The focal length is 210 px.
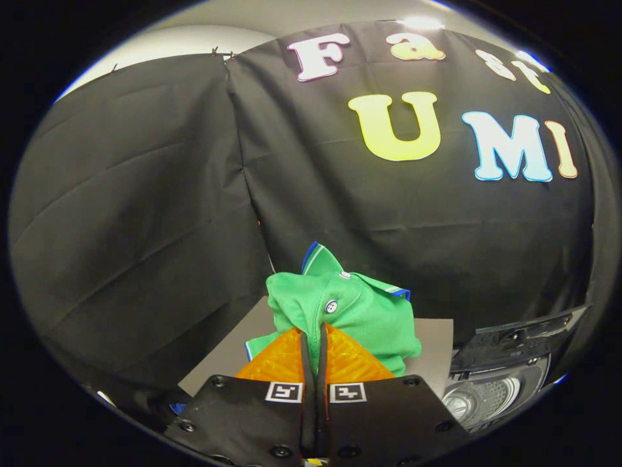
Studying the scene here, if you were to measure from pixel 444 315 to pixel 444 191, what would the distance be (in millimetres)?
640

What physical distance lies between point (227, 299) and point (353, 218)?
0.571 meters

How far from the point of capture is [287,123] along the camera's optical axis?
0.642 meters

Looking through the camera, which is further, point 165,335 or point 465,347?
point 465,347

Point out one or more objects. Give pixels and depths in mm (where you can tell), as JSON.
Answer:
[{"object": "grey worktop", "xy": [434, 347], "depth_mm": 222}, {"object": "green polo shirt", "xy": [346, 311]}]

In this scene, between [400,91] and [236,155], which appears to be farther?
[236,155]

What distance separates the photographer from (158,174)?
0.479m

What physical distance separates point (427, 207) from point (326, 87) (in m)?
0.608

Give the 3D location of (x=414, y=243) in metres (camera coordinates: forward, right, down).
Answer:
(0.693, 0.375, 0.041)

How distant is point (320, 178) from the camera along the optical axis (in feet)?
2.323

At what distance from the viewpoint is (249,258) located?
2.529ft

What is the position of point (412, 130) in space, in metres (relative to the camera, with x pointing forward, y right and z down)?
(0.550, 0.331, -0.394)

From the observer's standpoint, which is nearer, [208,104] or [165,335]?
[165,335]

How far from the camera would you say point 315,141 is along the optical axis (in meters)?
0.653

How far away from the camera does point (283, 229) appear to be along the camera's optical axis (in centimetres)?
80.8

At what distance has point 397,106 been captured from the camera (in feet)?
1.728

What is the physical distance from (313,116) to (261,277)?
2.379 ft

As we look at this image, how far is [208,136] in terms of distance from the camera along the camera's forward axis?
0.602m
